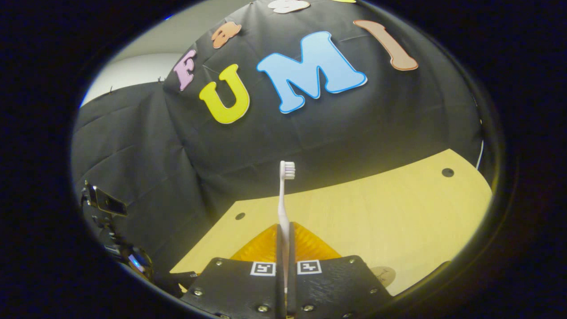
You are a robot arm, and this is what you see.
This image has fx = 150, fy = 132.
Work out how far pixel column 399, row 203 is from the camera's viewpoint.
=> That's 27.9cm.
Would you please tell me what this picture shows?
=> A gripper holds a white toothbrush upright in front of a light wooden table, with colourful letters on a black cloth backdrop behind it.
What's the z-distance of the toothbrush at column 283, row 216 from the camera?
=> It's 14.0cm away.
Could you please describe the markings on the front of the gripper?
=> There are square black-and-white markers on the dark front of the gripper.
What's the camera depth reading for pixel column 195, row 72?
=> Depth: 62.1cm.
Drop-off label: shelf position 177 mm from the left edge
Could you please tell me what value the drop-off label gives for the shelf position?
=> 177 mm
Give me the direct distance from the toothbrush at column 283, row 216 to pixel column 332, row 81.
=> roughly 49.7cm
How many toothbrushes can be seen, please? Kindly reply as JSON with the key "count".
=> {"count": 1}
